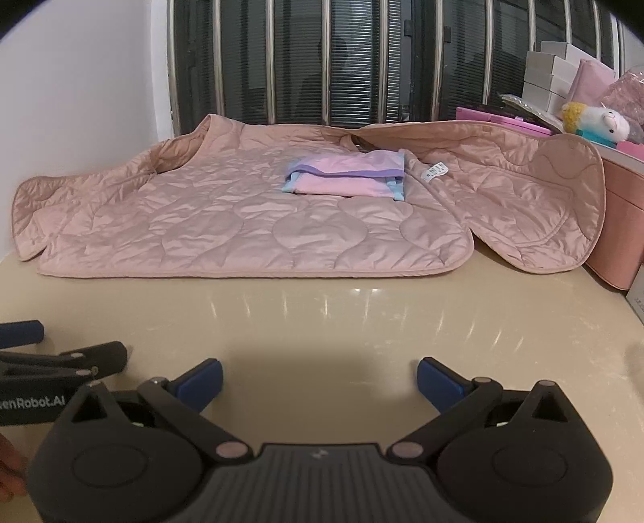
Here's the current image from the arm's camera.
**From this vantage point, how far off is the spot at pixel (x=129, y=295) in millimetres? Format: JSON**
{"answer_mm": 212}

**How much distance separates the camera from the spot at pixel (x=294, y=352) in millimetres? Format: JSON**
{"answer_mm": 172}

**Please compare the spot at pixel (x=73, y=259) and the spot at pixel (x=567, y=308) and say which is nearer to the camera. Format: JSON**
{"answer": "spot at pixel (x=567, y=308)"}

